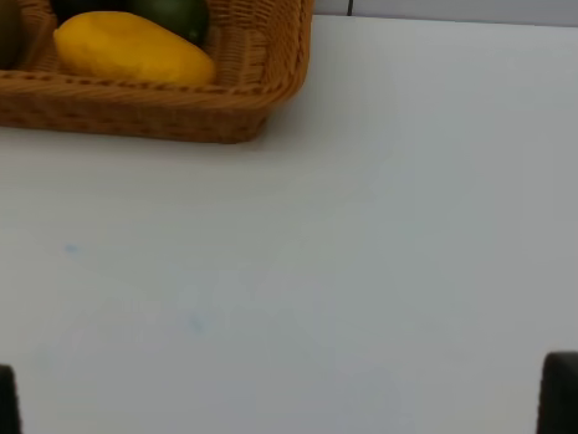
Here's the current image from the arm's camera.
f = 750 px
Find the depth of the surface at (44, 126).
About 555 mm
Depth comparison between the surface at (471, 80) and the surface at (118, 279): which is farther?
The surface at (471, 80)
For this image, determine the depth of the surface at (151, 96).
About 498 mm
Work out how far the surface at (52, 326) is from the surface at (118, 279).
About 49 mm
